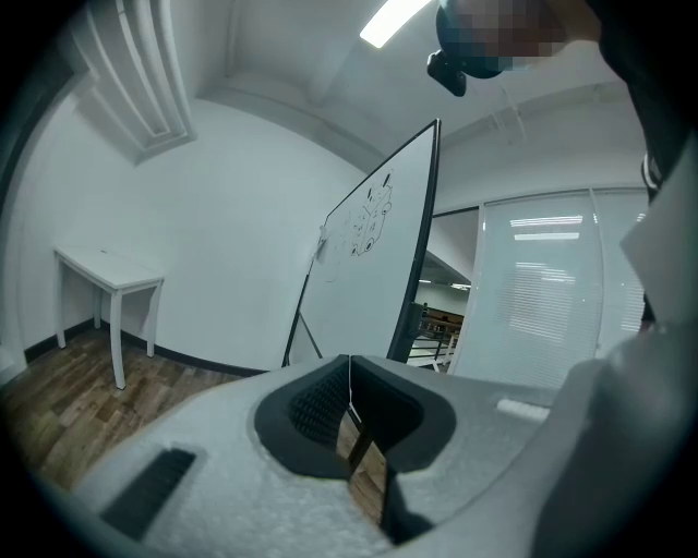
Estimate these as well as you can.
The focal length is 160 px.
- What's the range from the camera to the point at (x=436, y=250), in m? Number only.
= 2.244
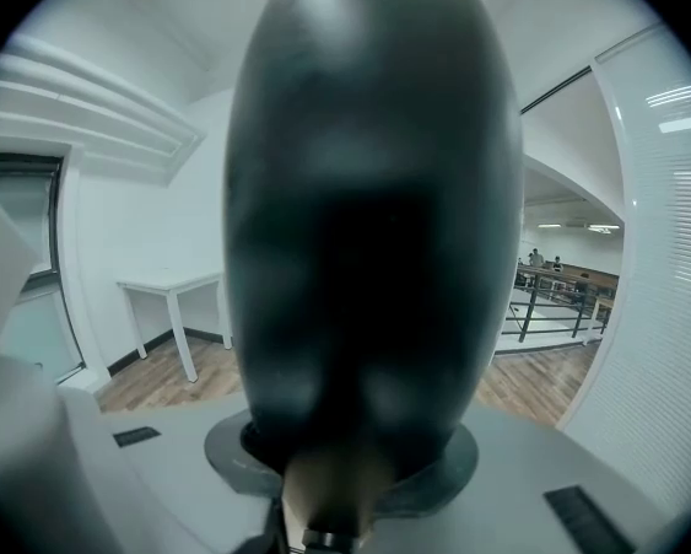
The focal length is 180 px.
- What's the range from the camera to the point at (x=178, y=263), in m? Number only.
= 1.489
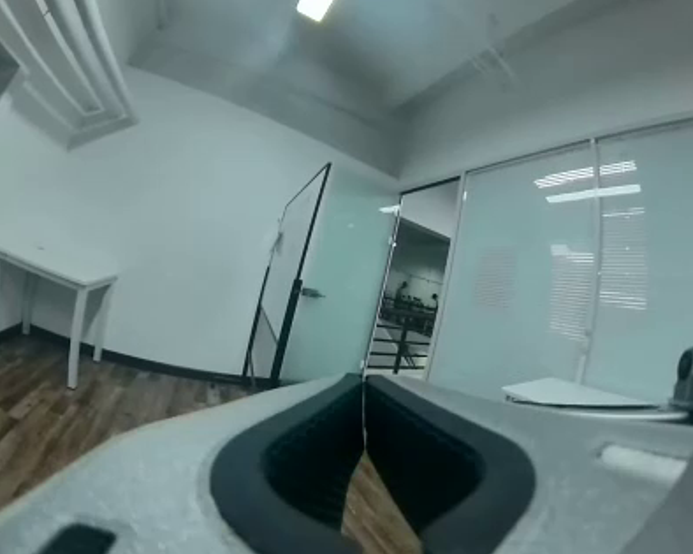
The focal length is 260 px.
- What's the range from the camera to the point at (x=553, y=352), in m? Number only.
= 1.337
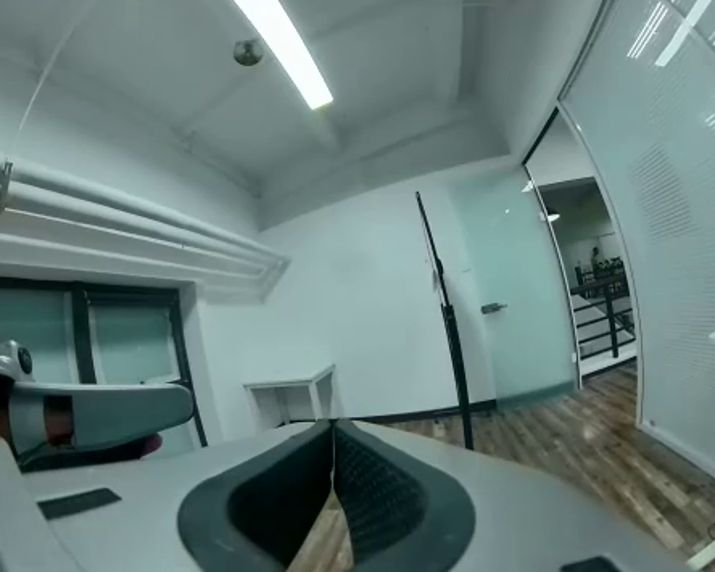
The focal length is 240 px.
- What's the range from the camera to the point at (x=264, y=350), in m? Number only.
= 2.737
